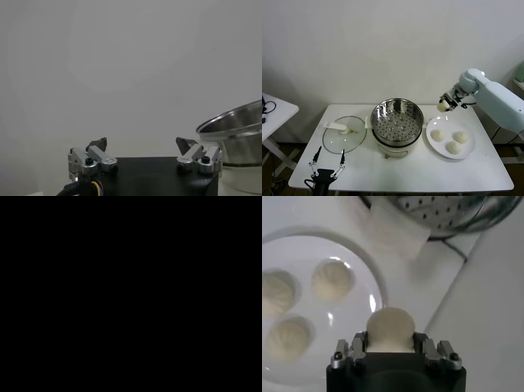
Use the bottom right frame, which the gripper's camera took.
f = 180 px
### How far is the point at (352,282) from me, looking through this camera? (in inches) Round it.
16 in.

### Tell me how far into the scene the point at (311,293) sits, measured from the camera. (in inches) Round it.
15 in.

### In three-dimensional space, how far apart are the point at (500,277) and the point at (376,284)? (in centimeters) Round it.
45 cm.

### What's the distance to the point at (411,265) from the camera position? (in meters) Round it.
0.48 m.

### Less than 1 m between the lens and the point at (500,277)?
Yes.

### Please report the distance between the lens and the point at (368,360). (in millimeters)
153 mm.

